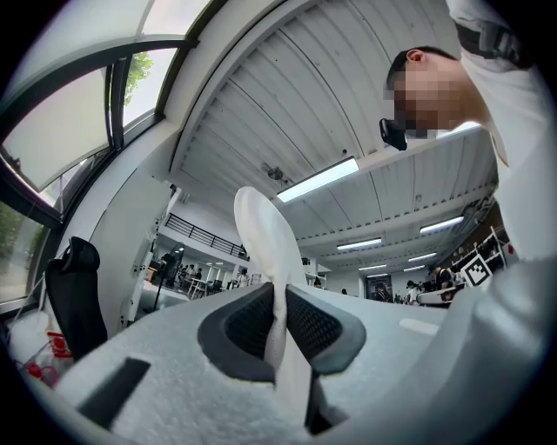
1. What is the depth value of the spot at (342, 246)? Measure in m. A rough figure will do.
Close to 3.33 m.
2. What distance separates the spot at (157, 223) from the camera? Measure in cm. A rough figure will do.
95 cm.
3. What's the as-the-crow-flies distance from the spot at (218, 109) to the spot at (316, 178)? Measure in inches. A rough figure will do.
approx 60 in
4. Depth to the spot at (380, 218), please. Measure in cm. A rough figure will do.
Roughly 256 cm.
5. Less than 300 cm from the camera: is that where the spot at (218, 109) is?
yes
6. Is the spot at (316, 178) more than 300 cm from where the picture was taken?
no
